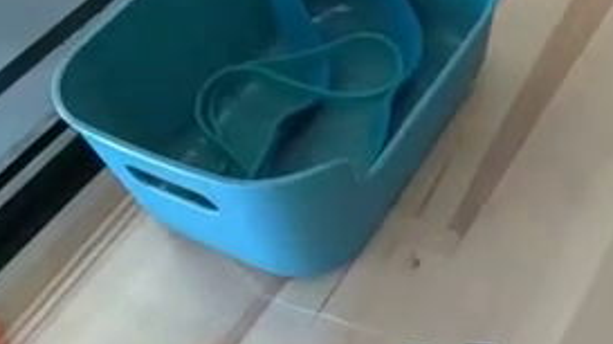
Depth to the point at (364,151), please.
26.2 centimetres

For the point at (3,43) and the point at (578,138), how much farther from the camera is the first?
167.8 centimetres

What's the camera depth reading for the point at (10,333)?
24.7 centimetres

What is the range offset of the point at (248,43) behind the point at (490,297)?
7.9 centimetres

